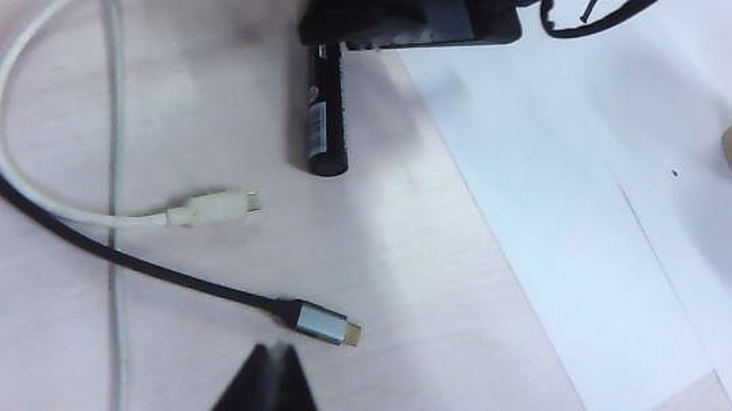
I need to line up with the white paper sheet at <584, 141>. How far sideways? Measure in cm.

right: 14.4 centimeters

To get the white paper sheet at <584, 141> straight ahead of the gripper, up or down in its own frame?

down

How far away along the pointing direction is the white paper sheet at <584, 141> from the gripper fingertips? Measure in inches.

around 9.1 inches

